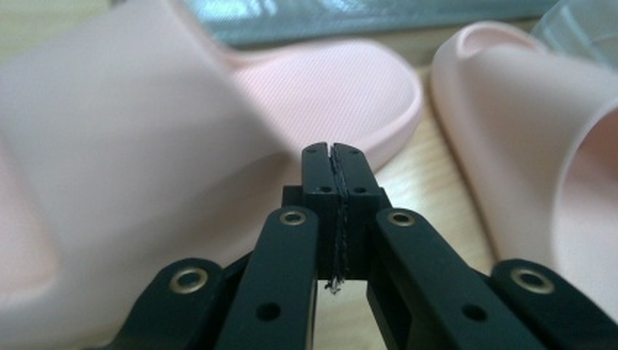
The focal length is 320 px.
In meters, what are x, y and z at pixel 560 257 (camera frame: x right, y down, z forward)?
(0.119, 0.039, 0.148)

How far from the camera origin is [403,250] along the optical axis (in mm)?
66

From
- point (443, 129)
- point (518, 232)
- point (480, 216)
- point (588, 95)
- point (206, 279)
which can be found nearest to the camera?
point (206, 279)

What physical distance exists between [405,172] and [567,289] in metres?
0.141

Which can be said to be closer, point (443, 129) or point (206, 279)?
point (206, 279)

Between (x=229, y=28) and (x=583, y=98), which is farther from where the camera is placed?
(x=229, y=28)

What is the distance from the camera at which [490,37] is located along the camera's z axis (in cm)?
22.6

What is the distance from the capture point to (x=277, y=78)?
0.674ft

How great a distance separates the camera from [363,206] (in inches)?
3.33

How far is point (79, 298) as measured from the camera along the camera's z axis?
11.4cm

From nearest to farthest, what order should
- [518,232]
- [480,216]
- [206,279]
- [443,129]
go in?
1. [206,279]
2. [518,232]
3. [480,216]
4. [443,129]

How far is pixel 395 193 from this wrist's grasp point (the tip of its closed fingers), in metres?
0.084

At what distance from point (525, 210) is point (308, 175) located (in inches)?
5.14

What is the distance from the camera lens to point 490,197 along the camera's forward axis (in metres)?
0.178

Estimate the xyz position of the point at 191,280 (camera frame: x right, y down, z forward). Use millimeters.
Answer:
(-23, 21, 62)

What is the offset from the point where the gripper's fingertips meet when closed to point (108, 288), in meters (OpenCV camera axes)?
(-0.086, 0.036, 0.006)

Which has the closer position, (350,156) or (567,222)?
(350,156)

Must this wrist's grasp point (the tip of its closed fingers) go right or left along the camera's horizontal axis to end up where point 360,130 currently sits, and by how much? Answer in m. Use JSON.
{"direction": "right", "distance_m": 0.022}

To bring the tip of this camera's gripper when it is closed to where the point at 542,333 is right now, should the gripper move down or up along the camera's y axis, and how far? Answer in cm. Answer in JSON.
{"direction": "down", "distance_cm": 1.8}

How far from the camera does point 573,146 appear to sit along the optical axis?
5.53 inches

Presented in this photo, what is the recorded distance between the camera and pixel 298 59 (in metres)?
0.214

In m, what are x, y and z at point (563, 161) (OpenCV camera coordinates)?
(0.117, -0.007, 0.145)

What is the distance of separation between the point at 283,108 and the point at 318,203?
0.123m

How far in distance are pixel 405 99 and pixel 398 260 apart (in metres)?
0.167

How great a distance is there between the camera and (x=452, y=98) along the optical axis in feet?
0.677

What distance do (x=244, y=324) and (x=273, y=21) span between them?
235mm

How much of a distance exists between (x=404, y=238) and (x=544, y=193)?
0.126m
